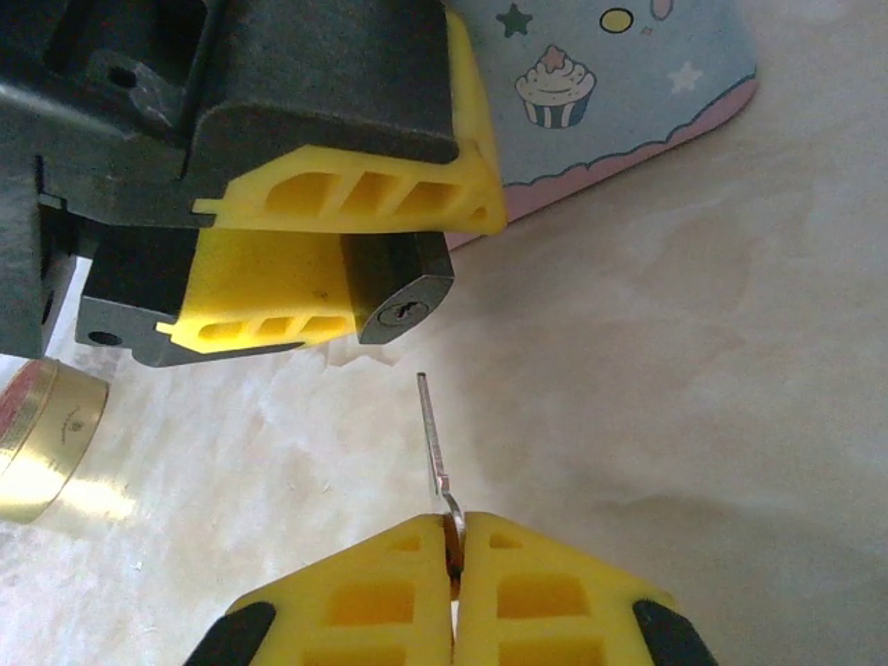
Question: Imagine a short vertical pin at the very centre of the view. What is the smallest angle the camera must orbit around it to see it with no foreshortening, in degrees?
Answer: ~38°

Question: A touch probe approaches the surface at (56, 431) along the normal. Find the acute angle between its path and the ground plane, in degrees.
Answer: ~3°

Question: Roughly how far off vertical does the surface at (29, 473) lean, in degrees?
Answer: ~5°

